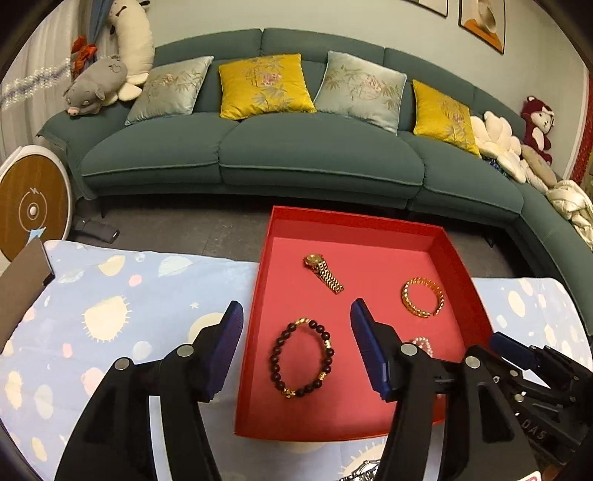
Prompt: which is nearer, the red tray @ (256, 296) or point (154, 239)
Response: the red tray @ (256, 296)

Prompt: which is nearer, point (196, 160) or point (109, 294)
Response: point (109, 294)

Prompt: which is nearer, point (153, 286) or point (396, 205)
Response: point (153, 286)

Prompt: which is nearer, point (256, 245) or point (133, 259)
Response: point (133, 259)

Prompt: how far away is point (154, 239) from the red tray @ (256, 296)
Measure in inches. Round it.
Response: ~33 inches

